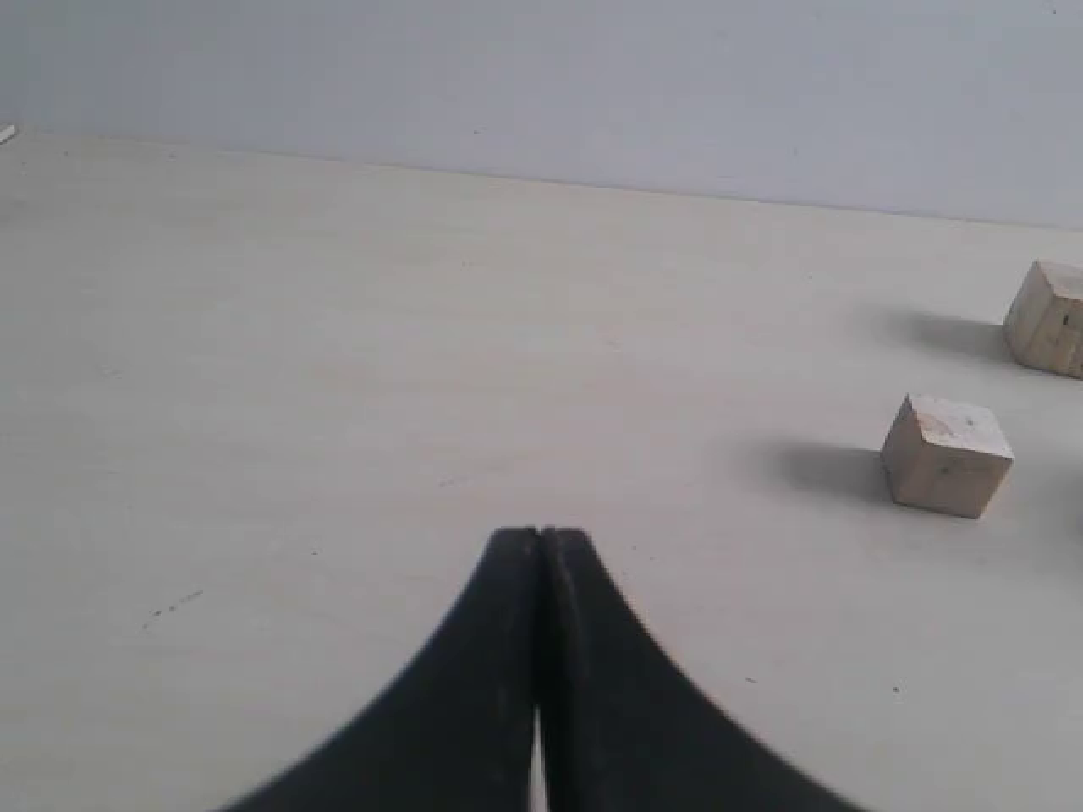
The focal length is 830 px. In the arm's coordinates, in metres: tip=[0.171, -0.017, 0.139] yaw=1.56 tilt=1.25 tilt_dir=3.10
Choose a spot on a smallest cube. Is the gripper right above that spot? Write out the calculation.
Smallest cube: at (945, 455)
Where the gripper would land: below the image
Gap right in the image ≈ 0.197 m
Gap up in the image ≈ 0.198 m
Image right, in the arm's axes = (cos(yaw), sin(yaw)) = (cos(1.56), sin(1.56)) = (0.011, 1.000)
Image up, in the arm's axes = (-sin(yaw), cos(yaw)) = (-1.000, 0.011)
Move = gap right × image right + gap up × image up = 0.197 × (0.011, 1.000) + 0.198 × (-1.000, 0.011) = (-0.196, 0.199) m
Goal = tip + move = (0.171, -0.017) + (-0.196, 0.199) = (-0.025, 0.182) m
Distance to move = √((-0.196)² + 0.199²) = 0.279 m
Lined up (within 0.02 m)? 0.279 ≥ 0.02, so no
